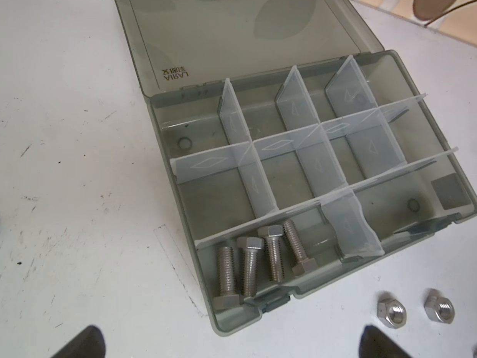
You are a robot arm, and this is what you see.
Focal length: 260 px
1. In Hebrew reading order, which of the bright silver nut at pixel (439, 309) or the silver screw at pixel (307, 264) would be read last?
The silver screw
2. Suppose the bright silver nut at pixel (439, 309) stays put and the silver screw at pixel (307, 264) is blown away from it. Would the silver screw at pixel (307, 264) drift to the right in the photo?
No
